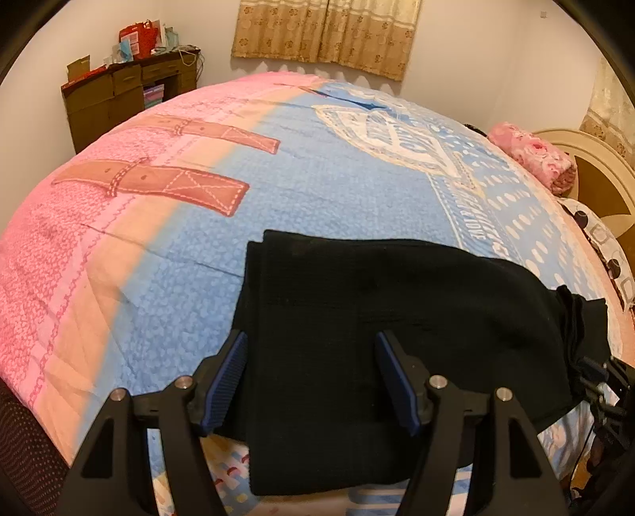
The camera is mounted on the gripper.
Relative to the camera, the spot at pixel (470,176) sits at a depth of thirty-seven centimetres.
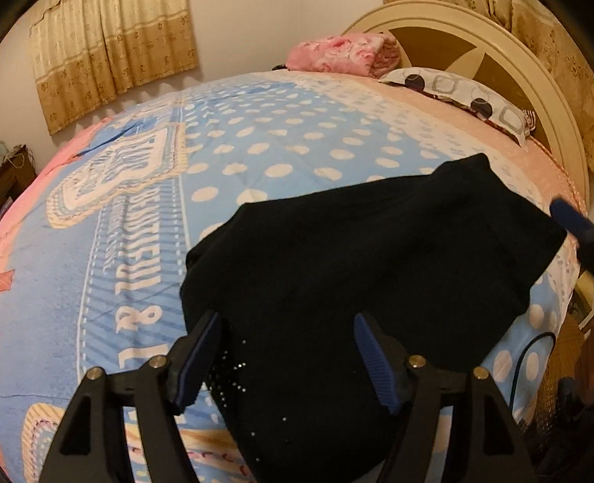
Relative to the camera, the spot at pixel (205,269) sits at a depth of thirteen centimetres.
